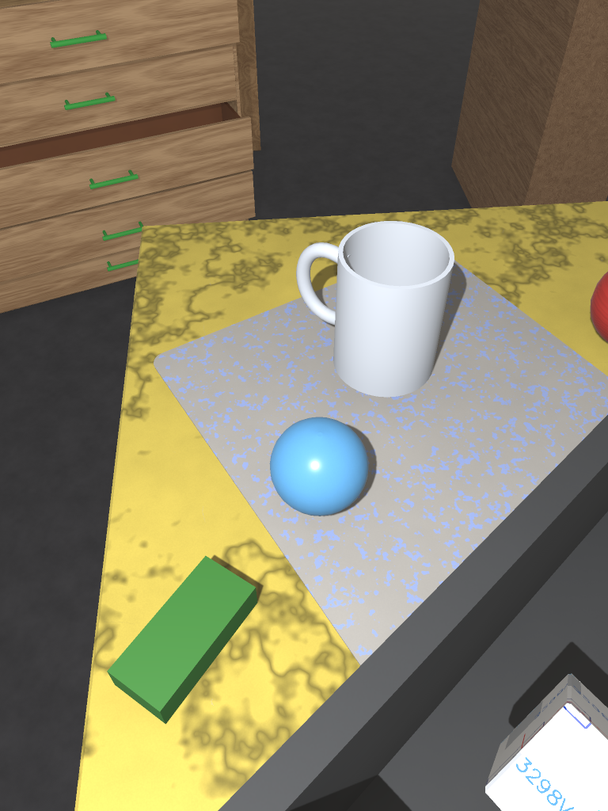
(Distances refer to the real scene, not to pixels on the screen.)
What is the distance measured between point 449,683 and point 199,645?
0.392 feet

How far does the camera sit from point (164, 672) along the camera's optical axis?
320mm

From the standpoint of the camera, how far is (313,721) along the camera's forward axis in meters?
0.208

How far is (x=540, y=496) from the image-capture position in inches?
10.40

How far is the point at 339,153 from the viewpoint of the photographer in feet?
7.921

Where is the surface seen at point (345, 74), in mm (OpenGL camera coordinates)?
(178, 1413, -2874)

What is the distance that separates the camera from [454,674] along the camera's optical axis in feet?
0.990

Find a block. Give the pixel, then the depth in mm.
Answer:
[184,638], 331 mm

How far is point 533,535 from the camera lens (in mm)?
252

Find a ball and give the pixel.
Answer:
(319, 466)

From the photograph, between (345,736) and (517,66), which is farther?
(517,66)

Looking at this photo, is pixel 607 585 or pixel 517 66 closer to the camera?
pixel 607 585

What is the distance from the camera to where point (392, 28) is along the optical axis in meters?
3.235

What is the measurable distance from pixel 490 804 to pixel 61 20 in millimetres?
1546

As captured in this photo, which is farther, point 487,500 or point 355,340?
point 355,340

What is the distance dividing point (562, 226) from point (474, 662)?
0.423 metres

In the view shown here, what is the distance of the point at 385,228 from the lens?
0.443m

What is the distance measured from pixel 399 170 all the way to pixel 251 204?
29.33 inches

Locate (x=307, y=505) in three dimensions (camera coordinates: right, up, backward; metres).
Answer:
(0.002, -0.055, -0.369)
